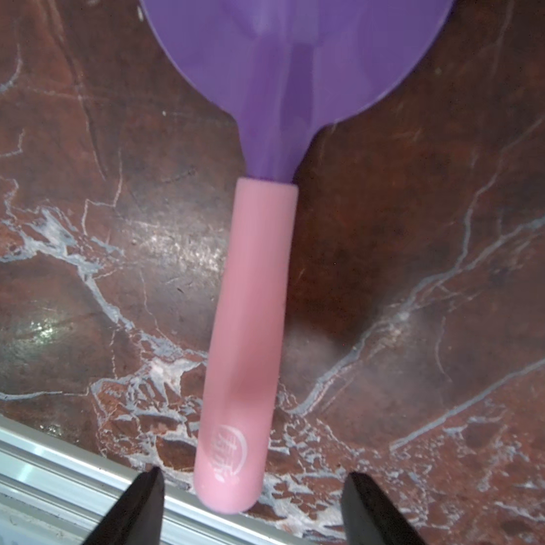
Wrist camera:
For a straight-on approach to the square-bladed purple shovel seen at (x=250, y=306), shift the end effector 1 millimetre to the left and 43 millimetres up.
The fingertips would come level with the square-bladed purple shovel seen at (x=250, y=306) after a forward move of 20 millimetres.
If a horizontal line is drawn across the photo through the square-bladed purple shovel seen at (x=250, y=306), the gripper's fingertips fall below it.
